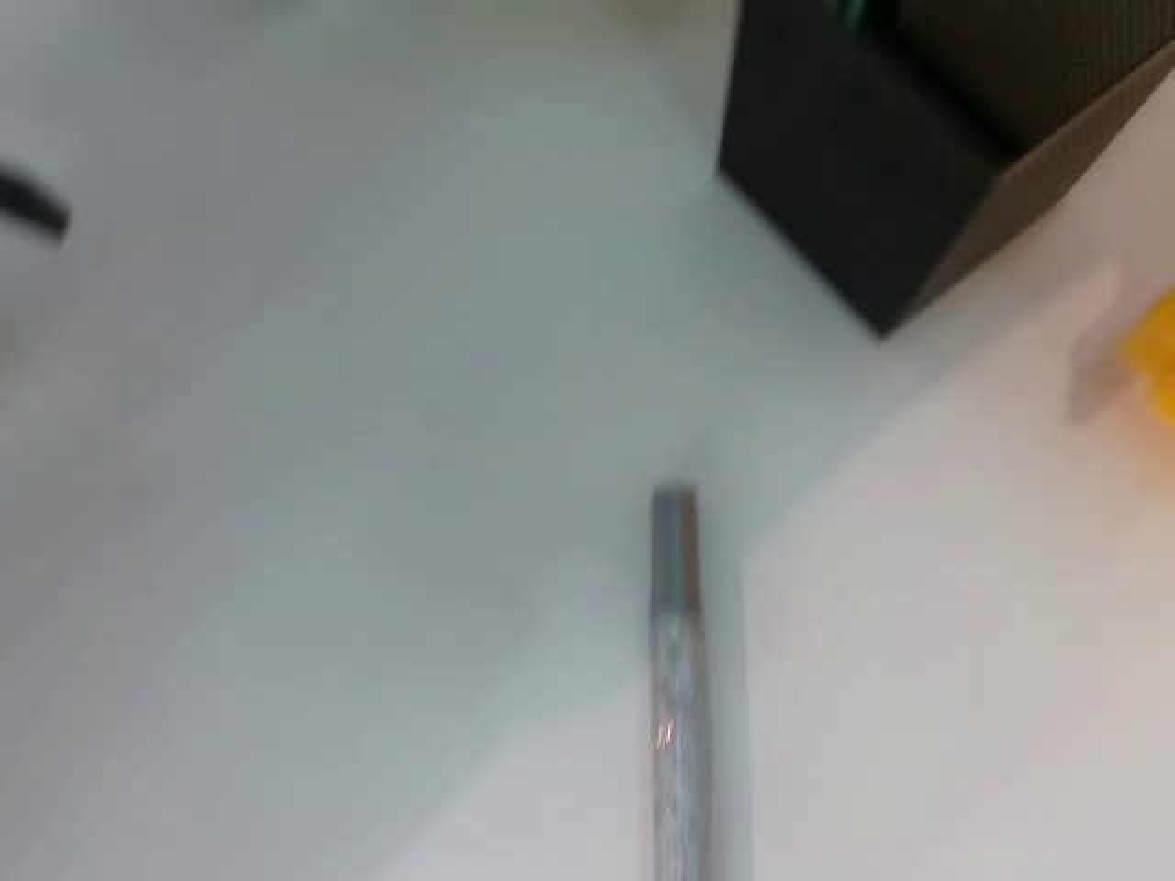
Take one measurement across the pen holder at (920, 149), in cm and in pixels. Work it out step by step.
True size ~ 9.5 cm
Edge pixels: (718, 167), (1089, 167)
Size in pixels = 1089 - 718 = 371 px
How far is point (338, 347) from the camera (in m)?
0.317
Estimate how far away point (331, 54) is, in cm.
34.1
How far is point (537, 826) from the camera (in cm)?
28.5
